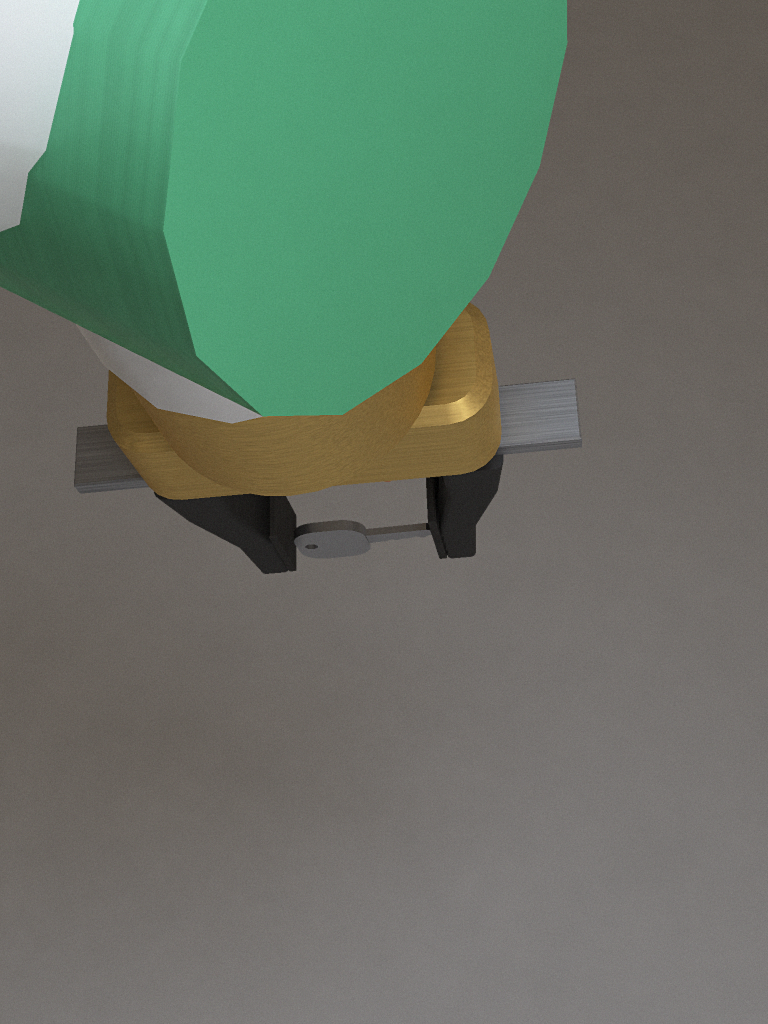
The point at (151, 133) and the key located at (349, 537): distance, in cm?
26.7
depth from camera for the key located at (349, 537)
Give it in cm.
44.2
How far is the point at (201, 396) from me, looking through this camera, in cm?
28.1
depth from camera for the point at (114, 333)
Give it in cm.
22.4
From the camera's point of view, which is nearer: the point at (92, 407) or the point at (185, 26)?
point at (185, 26)
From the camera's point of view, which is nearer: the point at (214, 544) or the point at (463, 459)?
point at (463, 459)
